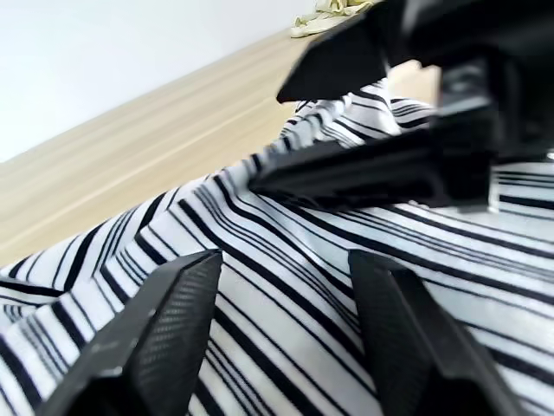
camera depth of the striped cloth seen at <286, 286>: 11 centimeters
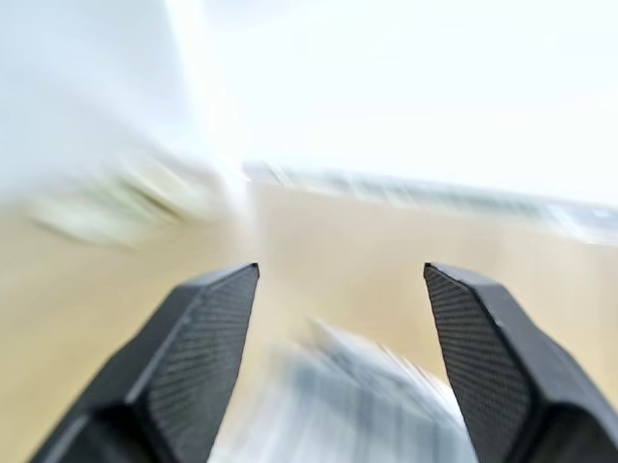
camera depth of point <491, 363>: 6 centimeters
